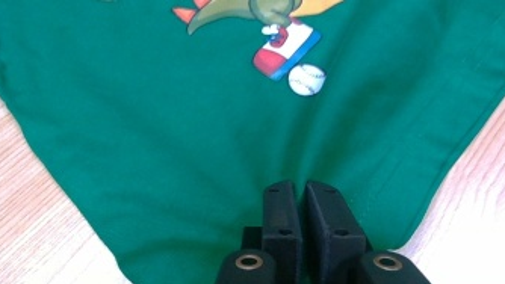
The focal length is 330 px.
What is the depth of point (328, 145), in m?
0.123
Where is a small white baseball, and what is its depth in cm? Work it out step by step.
Position in the image: (306, 74)
Edges: (289, 80), (324, 80)
Size in pixels = 324 - 289 = 35 px
Real size ≈ 1.5 cm
Depth = focal length * real size / size in pixels = 330 * 1.5 / 35 = 14.1 cm
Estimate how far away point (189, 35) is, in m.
0.167
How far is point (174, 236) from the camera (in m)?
0.110
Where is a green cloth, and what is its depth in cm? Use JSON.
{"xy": [165, 132], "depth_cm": 13.8}
